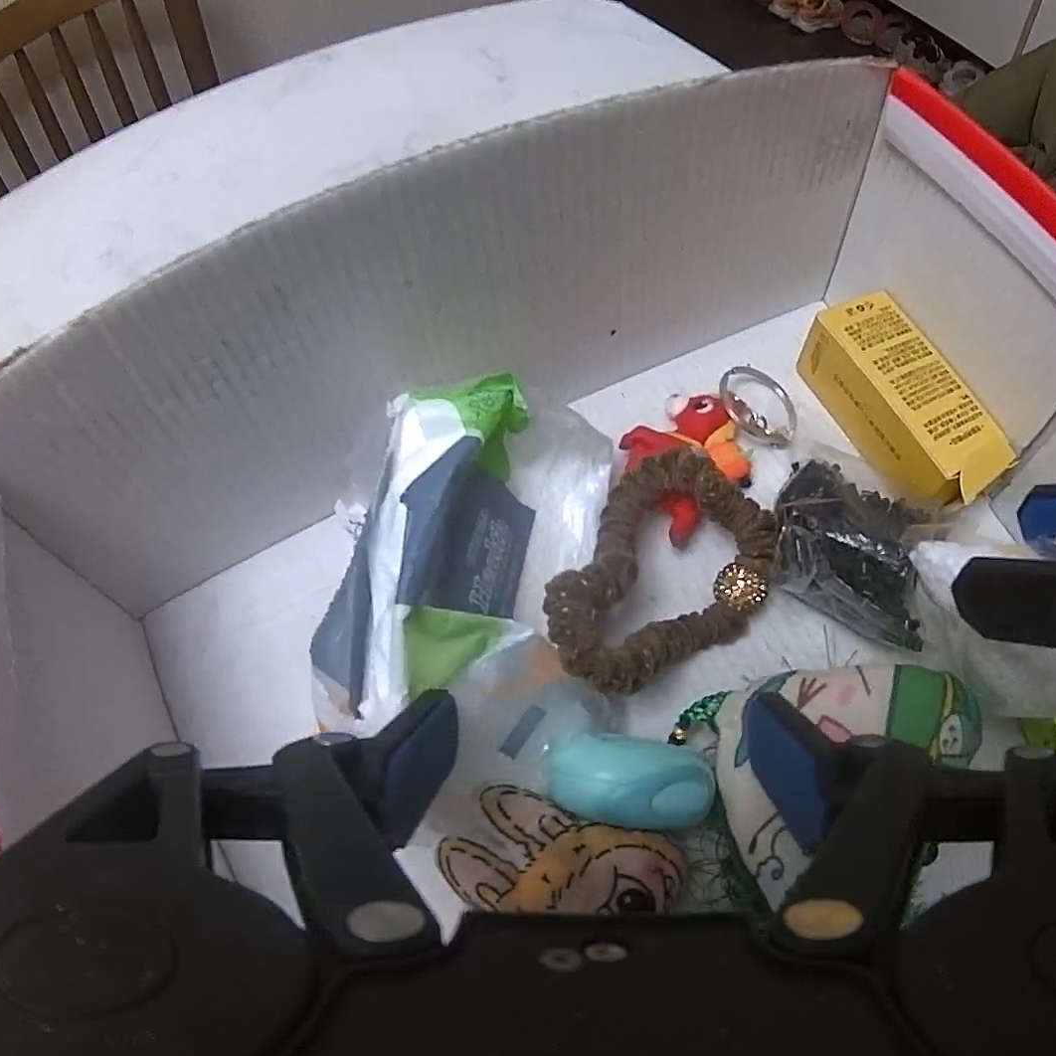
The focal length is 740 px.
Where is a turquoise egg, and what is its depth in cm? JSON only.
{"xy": [629, 783], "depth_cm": 15.7}
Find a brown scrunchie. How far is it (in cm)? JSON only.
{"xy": [654, 584], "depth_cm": 21.6}
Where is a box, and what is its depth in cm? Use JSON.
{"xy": [445, 256], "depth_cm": 17.0}
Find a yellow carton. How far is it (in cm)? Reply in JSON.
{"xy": [908, 395], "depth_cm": 21.3}
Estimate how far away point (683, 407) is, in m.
0.235
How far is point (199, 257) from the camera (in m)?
0.132
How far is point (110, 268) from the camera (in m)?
0.280
